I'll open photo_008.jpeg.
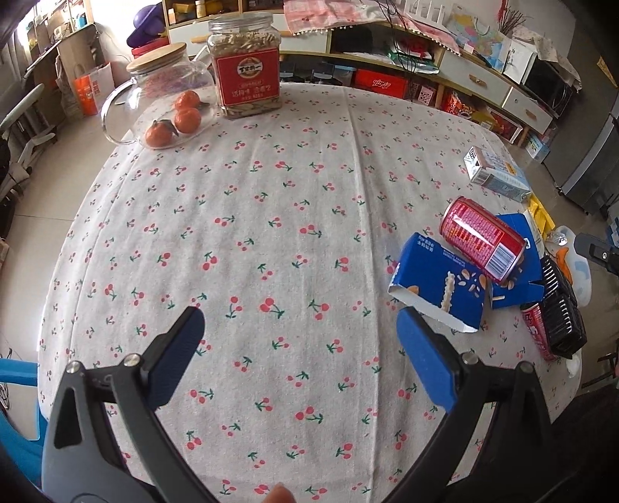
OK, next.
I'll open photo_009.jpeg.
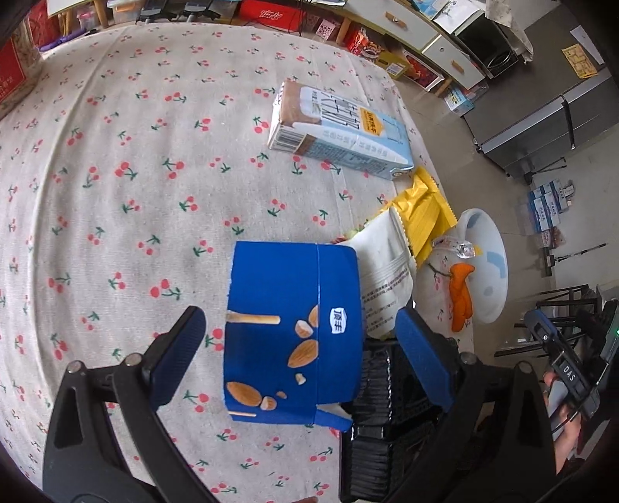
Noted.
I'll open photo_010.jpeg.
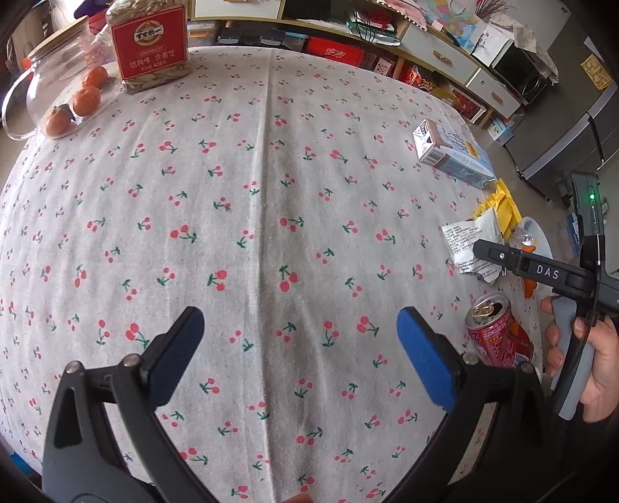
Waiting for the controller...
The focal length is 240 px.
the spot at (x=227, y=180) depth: 17.0 cm
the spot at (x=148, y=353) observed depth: 6.7 cm
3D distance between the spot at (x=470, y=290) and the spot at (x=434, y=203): 9.8 cm
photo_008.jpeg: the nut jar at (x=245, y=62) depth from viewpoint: 22.4 cm
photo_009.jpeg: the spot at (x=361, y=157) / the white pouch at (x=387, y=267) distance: 8.5 cm
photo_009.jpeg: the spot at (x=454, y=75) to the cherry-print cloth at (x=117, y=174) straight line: 155.5 cm
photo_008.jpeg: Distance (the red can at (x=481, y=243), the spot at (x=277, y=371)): 19.7 cm
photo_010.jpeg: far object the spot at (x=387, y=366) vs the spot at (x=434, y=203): the spot at (x=434, y=203)
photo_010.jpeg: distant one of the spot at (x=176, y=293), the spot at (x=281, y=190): the spot at (x=281, y=190)
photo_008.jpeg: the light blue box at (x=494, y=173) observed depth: 23.6 cm
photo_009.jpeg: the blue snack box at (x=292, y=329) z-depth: 11.2 cm
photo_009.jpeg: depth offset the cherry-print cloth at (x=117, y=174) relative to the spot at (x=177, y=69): -3.3 cm
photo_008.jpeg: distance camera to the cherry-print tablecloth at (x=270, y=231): 20.7 cm
